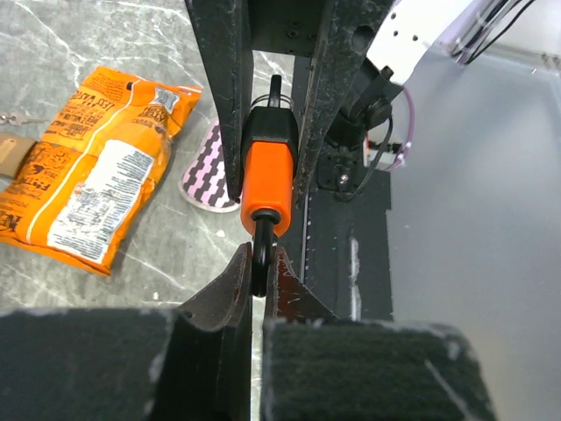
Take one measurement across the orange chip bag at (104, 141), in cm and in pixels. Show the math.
Real size ≈ 25.8 cm
Opposite edges: (43, 254), (139, 78)
Size in the image = √((139 - 43)² + (254 - 78)²) = 200 px
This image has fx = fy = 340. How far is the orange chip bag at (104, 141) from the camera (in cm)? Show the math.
Depth = focal length · real size / size in the image = 340 · 25.8 / 200 = 43.9 cm
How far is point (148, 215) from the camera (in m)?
0.431
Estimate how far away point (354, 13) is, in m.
0.105
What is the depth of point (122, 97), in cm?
46.7
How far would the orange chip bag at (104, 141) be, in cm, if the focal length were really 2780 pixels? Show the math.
Depth = focal length · real size / size in the image = 2780 · 25.8 / 200 = 358.6 cm
